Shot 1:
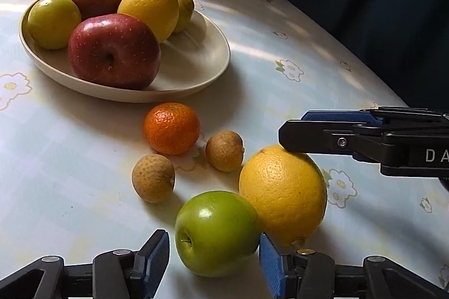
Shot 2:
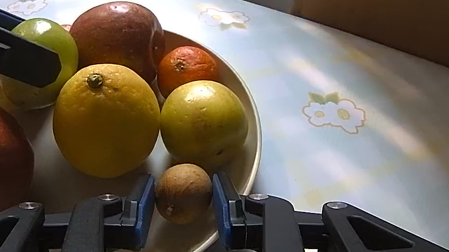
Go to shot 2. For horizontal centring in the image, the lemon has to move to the right.
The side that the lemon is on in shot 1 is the left.
